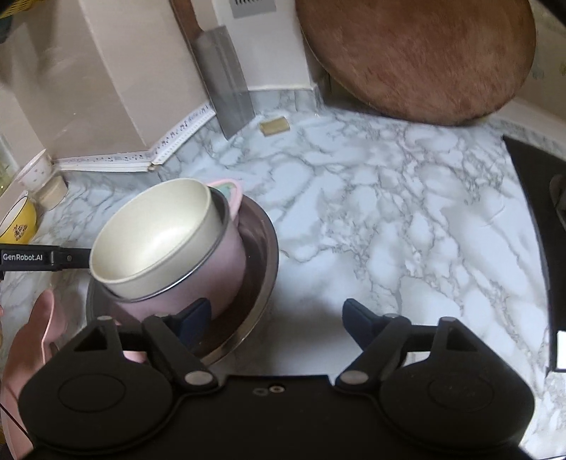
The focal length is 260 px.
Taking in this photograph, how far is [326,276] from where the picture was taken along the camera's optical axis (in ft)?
0.766

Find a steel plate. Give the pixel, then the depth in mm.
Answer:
(263, 247), 205 mm

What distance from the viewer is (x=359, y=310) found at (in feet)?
0.388

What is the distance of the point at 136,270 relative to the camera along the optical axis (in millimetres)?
212

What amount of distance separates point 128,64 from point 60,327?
12.41 inches

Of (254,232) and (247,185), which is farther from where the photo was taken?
(247,185)

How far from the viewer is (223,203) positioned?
191 millimetres

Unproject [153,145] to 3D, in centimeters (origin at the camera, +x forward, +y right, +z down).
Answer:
(31.6, -17.1, -12.9)

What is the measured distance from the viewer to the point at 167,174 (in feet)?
1.105

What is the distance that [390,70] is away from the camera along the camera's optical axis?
12.32 inches

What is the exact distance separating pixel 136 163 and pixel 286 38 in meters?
0.309

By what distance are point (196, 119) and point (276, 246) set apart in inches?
11.52

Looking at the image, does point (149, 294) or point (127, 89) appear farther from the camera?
point (127, 89)

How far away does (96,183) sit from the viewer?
0.424m

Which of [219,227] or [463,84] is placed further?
[463,84]

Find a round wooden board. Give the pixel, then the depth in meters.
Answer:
(417,53), 0.271 meters

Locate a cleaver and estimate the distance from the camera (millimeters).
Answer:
(226, 81), 380 millimeters

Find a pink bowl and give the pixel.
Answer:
(219, 268)

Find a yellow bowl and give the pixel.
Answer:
[17, 219]

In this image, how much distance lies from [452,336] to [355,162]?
0.291 metres

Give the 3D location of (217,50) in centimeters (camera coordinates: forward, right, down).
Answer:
(33.4, -9.8, -30.5)

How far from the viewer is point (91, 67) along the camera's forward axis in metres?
0.209

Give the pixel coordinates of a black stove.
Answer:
(537, 219)
